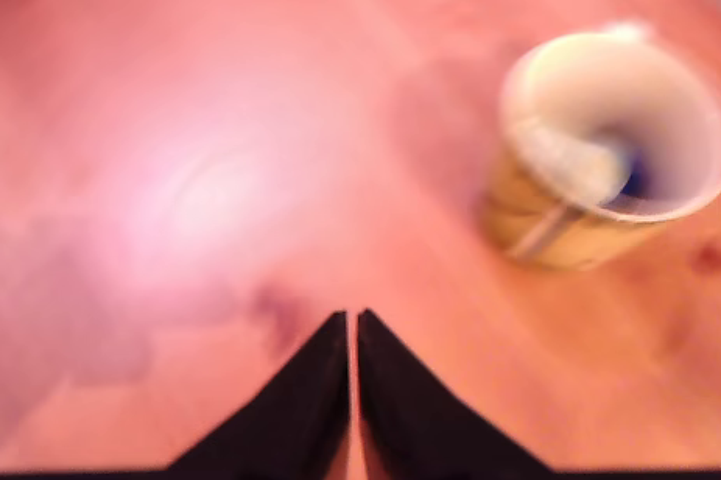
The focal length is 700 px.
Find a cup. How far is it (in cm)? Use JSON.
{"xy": [586, 89], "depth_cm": 29.0}
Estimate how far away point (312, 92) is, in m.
0.356
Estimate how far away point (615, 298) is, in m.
0.317
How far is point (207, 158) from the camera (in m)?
0.335
